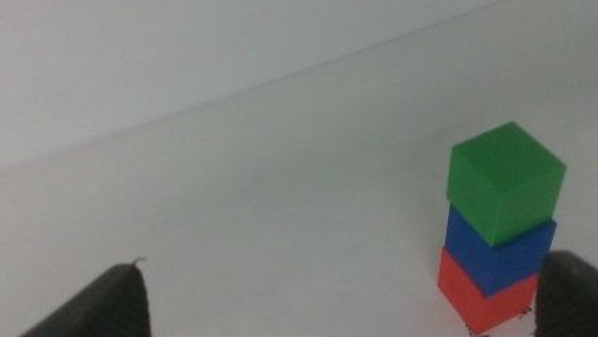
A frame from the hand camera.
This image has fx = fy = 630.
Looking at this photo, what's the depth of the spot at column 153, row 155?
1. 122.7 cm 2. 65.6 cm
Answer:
2
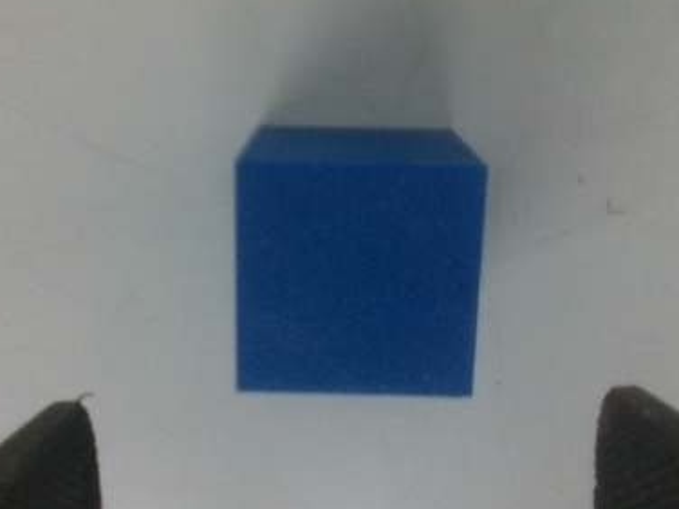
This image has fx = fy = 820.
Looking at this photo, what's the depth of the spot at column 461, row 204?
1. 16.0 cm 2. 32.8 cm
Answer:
1
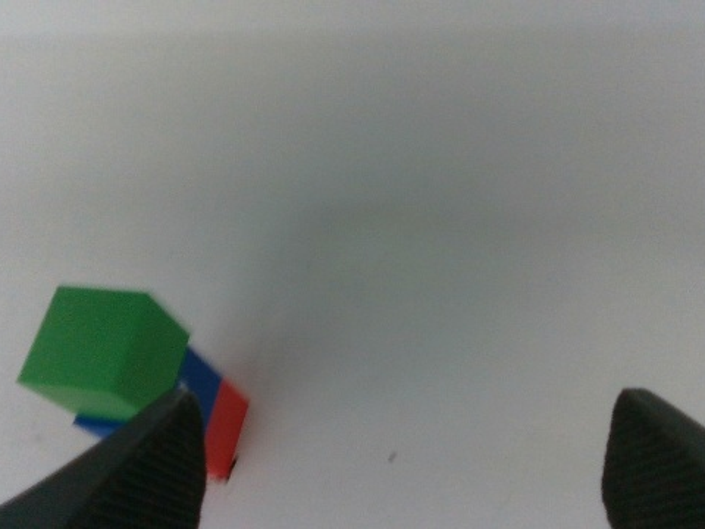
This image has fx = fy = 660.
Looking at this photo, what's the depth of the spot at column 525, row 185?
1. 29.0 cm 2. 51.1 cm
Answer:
2
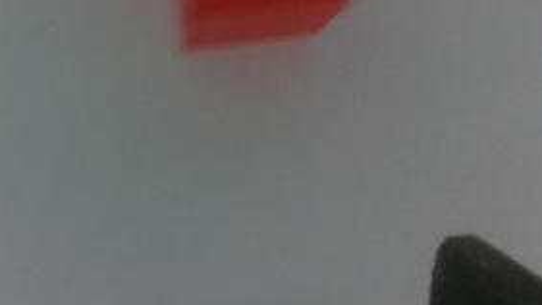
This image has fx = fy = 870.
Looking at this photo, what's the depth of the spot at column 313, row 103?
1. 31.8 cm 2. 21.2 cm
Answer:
1
